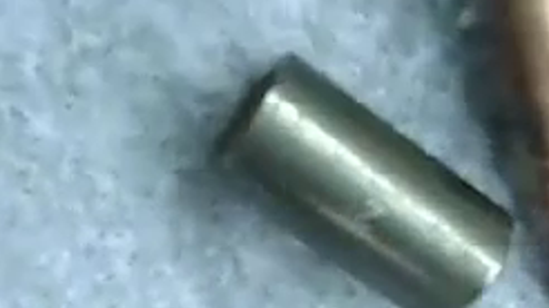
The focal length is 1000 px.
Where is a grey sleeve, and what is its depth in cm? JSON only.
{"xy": [364, 188], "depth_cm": 11.4}
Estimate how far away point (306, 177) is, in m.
0.113
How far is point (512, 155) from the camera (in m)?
0.128
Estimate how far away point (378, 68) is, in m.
0.124
